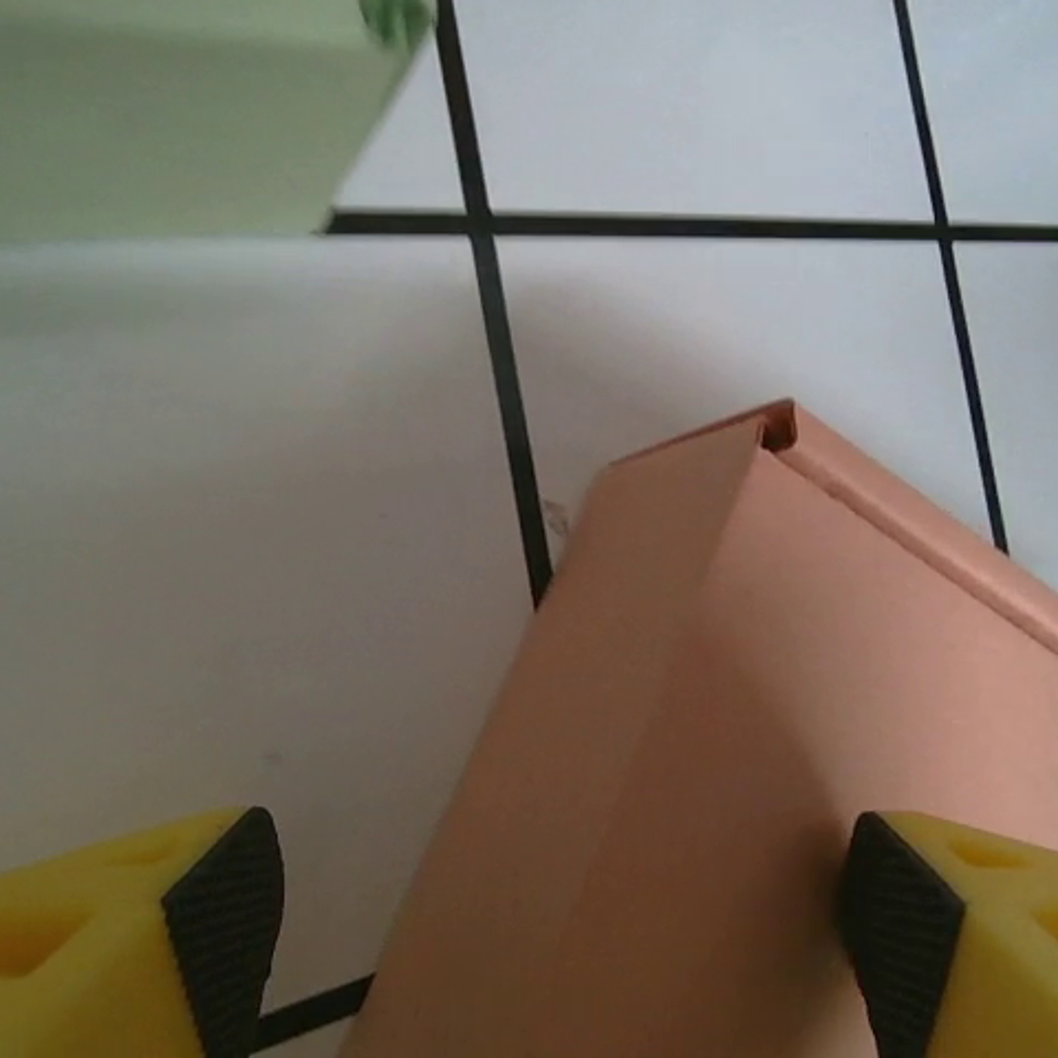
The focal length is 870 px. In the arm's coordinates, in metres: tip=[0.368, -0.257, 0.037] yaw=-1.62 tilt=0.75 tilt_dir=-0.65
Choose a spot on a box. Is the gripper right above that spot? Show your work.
Box: pixel (799, 704)
Where the gripper would land: (564, 851)
Error right in the picture ≈ 0.022 m
Error up in the picture ≈ 0.016 m
Picture right, in the arm's axes = (cos(yaw), sin(yaw)) = (cos(-1.62), sin(-1.62)) = (-0.049, -0.999)
Picture up, in the arm's axes = (-sin(yaw), cos(yaw)) = (0.999, -0.049)
Move = error right · picture right + error up · picture up = 0.022 · (-0.049, -0.999) + 0.016 · (0.999, -0.049) = (0.015, -0.023) m
New position = tip + move = (0.368, -0.257) + (0.015, -0.023) = (0.383, -0.280) m
Length of the move = √(0.015² + (-0.023)²) = 0.027 m
Lined up (within 0.02 m)? 0.027 ≥ 0.02, so no
